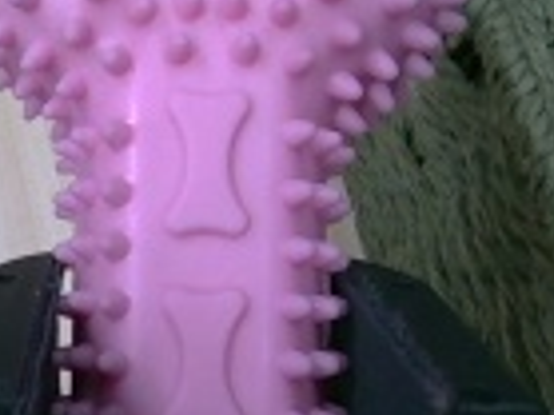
<question>what is distance of the point at x=536, y=237 to the camera
Answer in a sentence.</question>
<answer>Looking through the camera, the point at x=536, y=237 is about 0.151 m away.</answer>
<question>Find the real distance, not the image one, between the point at x=109, y=197 and the point at x=408, y=13. Answer in a sentence.</question>
<answer>The distance of the point at x=109, y=197 from the point at x=408, y=13 is about 0.033 m.</answer>
<question>How far is the point at x=269, y=213 from where the picture was taken? Answer in a sentence.</question>
<answer>The point at x=269, y=213 has a depth from the camera of 0.079 m.</answer>
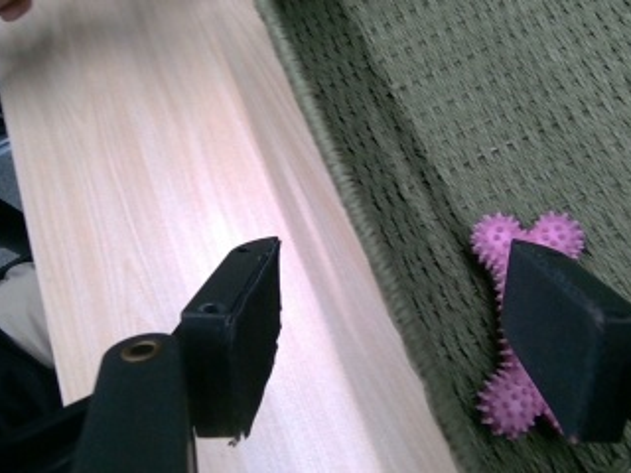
<question>what is distance of the point at x=393, y=103 to the camera
Answer in a sentence.</question>
<answer>Looking through the camera, the point at x=393, y=103 is about 0.294 m away.</answer>
<question>Find the real distance, not the image one, between the point at x=60, y=223 and the point at x=243, y=182. Answer in a sentence.</question>
<answer>The distance of the point at x=60, y=223 from the point at x=243, y=182 is about 0.150 m.</answer>
<question>How far is the point at x=60, y=223 from where the picture was taken? Answer in a sentence.</question>
<answer>The point at x=60, y=223 has a depth from the camera of 0.344 m.</answer>
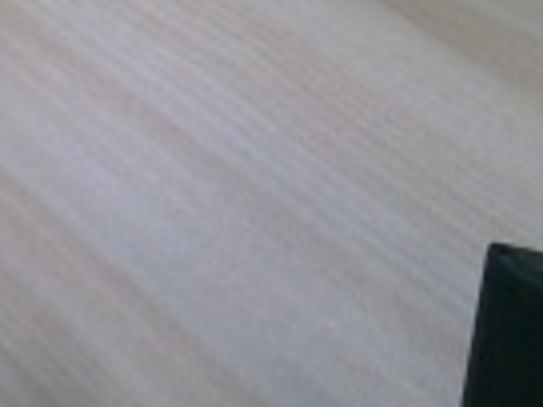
<question>what is distance of the point at x=537, y=61 to the camera
Answer in a sentence.</question>
<answer>Looking through the camera, the point at x=537, y=61 is about 0.166 m away.</answer>
<question>Find the real distance, not the image one, between the point at x=45, y=153 and the point at x=537, y=61. Answer in a sentence.</question>
<answer>The distance of the point at x=45, y=153 from the point at x=537, y=61 is about 0.089 m.</answer>
<question>How far is the point at x=365, y=149 from where the picture was taken? Answer in a sentence.</question>
<answer>The point at x=365, y=149 has a depth from the camera of 0.156 m.</answer>
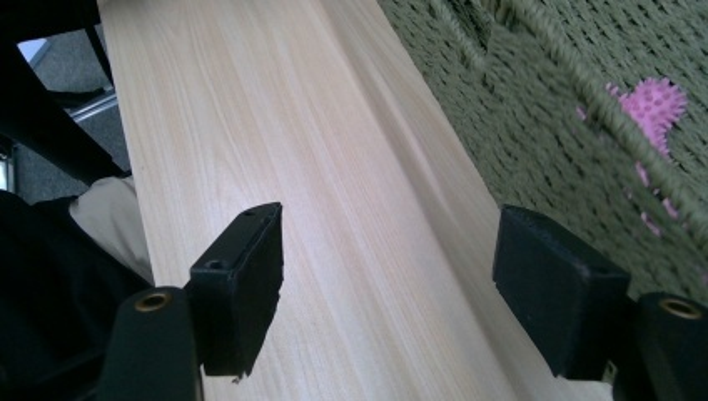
<question>what is distance of the point at x=678, y=97 to the camera
Answer in a sentence.</question>
<answer>Looking through the camera, the point at x=678, y=97 is about 0.197 m away.</answer>
<question>Find the real distance, not the image one, between the point at x=650, y=169 and the point at x=657, y=248. Answer in a sentence.</question>
<answer>The distance of the point at x=650, y=169 from the point at x=657, y=248 is about 0.027 m.</answer>
<question>How far is the point at x=80, y=62 from where the picture was taken? Answer in a sentence.</question>
<answer>The point at x=80, y=62 has a depth from the camera of 1.355 m.</answer>
